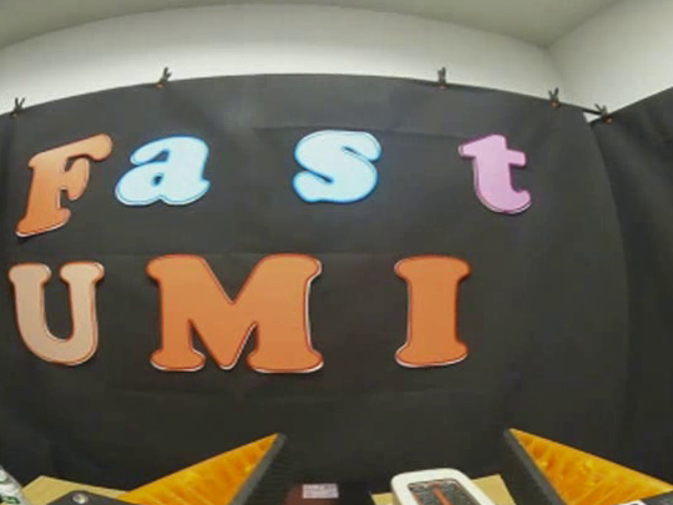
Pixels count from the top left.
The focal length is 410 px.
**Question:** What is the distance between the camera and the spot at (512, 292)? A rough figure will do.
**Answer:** 91 centimeters

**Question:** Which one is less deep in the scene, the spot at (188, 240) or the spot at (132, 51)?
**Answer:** the spot at (188, 240)

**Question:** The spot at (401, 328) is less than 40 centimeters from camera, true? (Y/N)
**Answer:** N

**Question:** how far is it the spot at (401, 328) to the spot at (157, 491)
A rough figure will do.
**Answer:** 81 centimeters

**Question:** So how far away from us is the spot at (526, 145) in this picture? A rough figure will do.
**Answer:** 103 centimeters

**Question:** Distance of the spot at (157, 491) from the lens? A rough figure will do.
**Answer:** 9 centimeters

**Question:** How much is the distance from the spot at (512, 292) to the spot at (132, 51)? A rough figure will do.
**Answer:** 182 centimeters

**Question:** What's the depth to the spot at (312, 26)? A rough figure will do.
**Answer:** 154 centimeters

